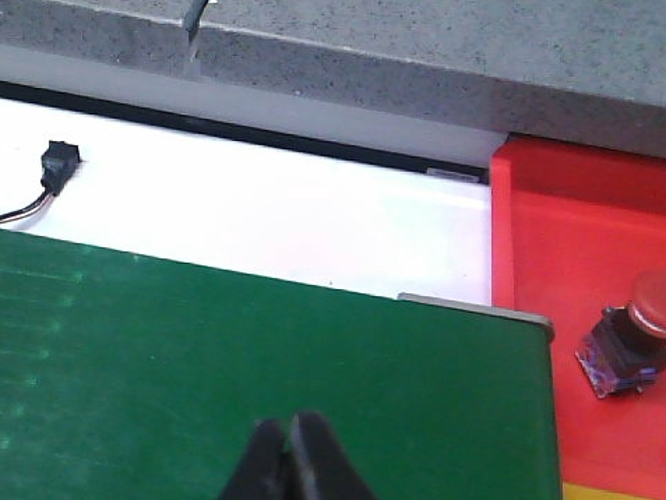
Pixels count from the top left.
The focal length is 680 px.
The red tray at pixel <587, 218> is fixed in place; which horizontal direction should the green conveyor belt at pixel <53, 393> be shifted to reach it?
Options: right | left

right

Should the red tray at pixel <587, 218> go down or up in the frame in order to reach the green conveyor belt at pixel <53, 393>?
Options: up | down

down

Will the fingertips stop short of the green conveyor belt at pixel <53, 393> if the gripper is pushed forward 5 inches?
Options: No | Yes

Yes

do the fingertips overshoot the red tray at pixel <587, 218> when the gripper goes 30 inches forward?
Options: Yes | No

Yes

